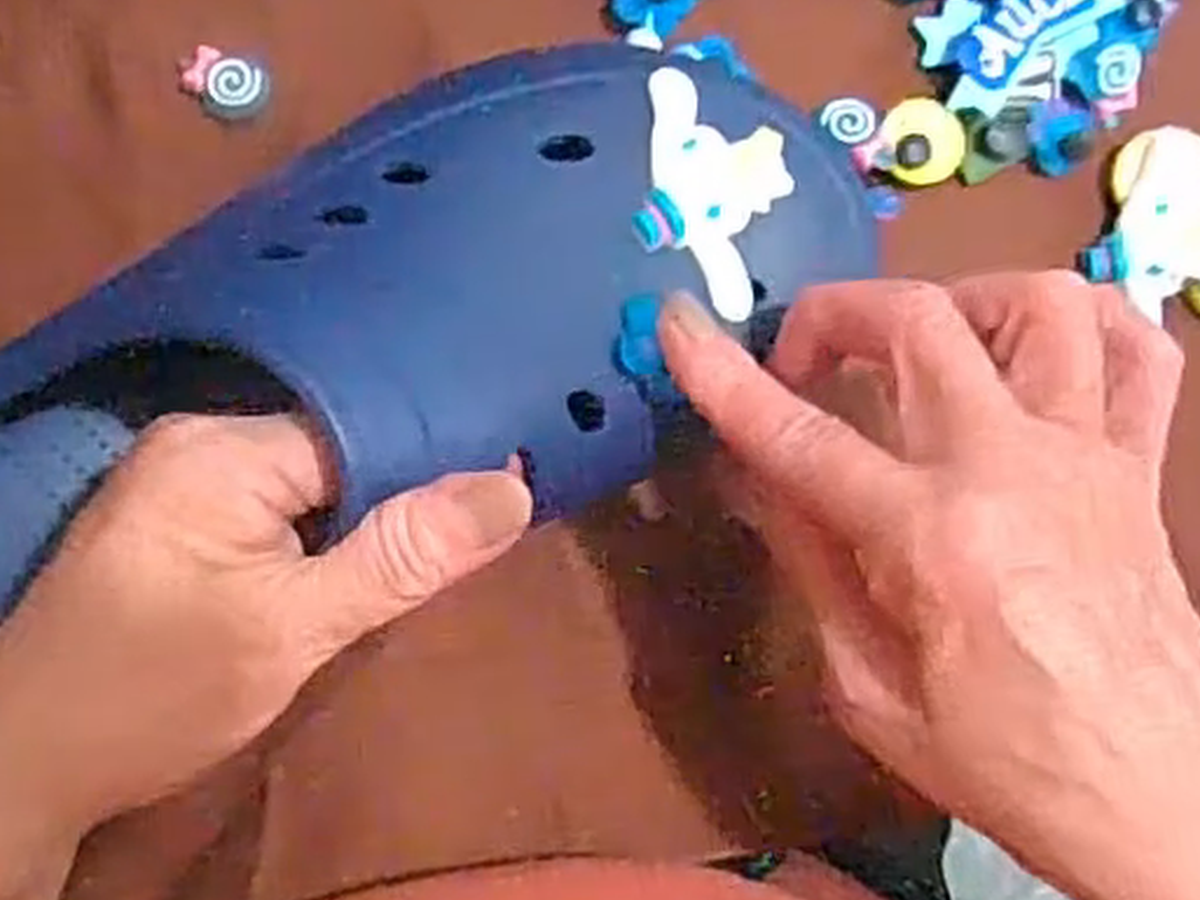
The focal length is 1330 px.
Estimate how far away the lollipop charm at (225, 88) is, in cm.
37.0
